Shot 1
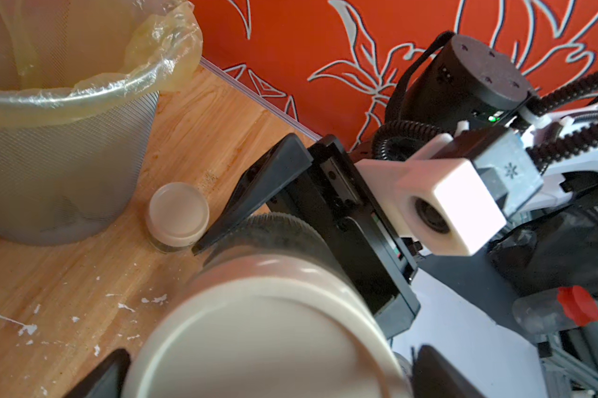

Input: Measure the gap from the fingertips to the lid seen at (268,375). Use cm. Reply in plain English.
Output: I estimate 1.3 cm.
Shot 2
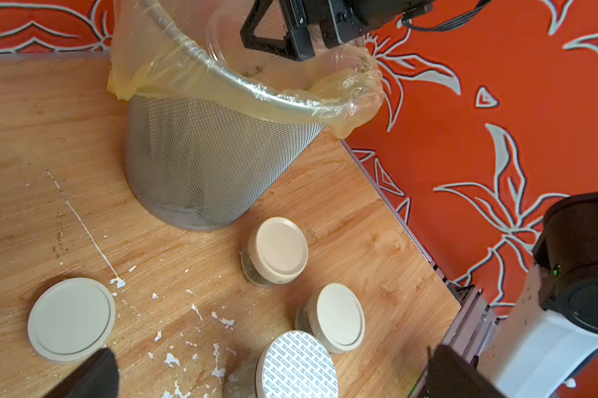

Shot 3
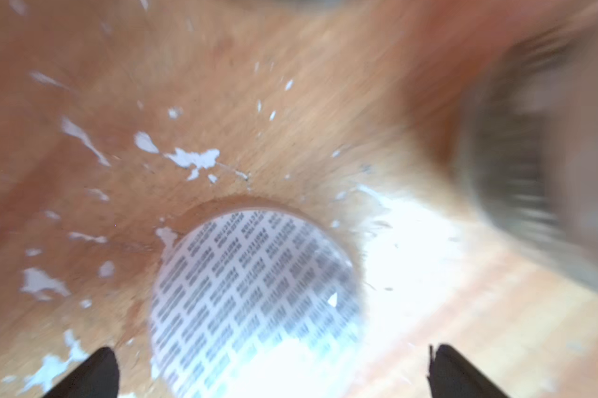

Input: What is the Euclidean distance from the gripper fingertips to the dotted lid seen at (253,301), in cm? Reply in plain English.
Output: 2.9 cm away.
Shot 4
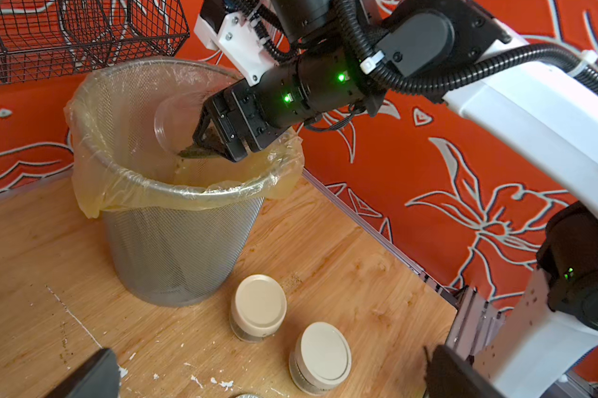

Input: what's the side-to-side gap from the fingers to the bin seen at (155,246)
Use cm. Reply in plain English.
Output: 14.4 cm left or so.
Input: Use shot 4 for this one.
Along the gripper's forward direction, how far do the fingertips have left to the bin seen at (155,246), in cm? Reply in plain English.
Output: 25.9 cm.
